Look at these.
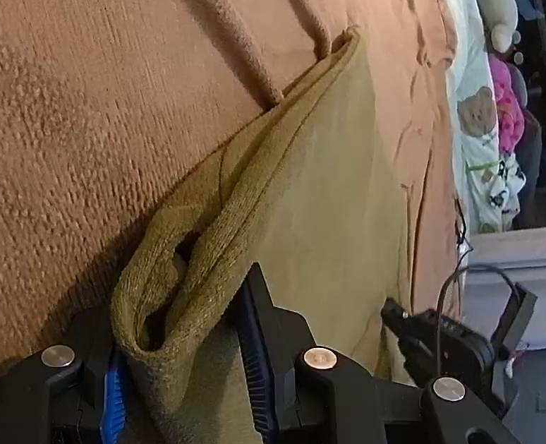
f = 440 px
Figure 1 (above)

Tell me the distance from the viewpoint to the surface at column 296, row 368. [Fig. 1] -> around 8.1 cm
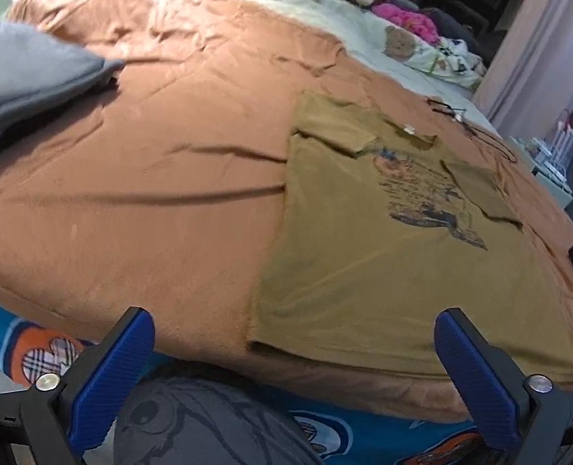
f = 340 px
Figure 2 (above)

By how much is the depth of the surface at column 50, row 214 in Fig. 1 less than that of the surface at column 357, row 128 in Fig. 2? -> 52.6 cm
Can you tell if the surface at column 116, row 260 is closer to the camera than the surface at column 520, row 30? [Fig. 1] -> yes
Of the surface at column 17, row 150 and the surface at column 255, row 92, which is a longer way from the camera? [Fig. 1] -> the surface at column 255, row 92
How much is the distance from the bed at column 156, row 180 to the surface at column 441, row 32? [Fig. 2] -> around 197.2 cm
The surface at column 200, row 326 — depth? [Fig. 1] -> around 9.8 cm
